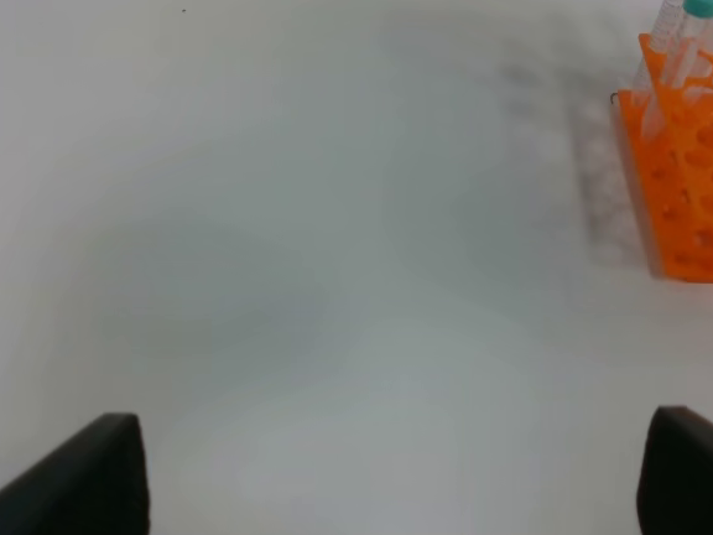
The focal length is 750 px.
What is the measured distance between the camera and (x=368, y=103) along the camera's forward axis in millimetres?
579

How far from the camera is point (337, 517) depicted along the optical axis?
1.248ft

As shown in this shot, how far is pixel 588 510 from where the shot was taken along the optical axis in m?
0.384

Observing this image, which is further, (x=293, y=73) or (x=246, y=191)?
(x=293, y=73)

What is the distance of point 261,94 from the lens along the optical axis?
581 mm

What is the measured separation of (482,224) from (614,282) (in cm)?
9.3

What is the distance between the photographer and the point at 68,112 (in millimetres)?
561

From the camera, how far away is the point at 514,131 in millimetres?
564

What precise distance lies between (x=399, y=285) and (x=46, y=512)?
0.390m

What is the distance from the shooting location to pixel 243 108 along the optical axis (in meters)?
0.571

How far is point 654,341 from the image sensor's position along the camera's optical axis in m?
0.453

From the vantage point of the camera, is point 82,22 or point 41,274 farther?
point 82,22

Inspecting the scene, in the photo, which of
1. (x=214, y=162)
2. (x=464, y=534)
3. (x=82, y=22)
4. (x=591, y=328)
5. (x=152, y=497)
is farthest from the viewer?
(x=82, y=22)

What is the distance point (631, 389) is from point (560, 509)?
8.9 cm

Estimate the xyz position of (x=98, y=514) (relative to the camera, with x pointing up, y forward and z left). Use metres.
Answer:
(-0.029, 0.089, 0.030)

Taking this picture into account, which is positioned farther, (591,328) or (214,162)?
(214,162)

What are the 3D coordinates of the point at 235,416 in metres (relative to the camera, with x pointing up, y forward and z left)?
(-0.082, 0.413, 0.066)

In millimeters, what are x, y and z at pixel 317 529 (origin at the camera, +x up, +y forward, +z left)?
(-131, 376, 19)

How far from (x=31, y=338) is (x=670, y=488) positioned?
1.358 ft

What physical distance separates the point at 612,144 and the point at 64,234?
1.276ft

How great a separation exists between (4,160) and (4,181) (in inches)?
0.83

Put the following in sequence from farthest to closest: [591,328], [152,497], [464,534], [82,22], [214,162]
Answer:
[82,22] → [214,162] → [591,328] → [464,534] → [152,497]

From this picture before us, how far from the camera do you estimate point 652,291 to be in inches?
18.73
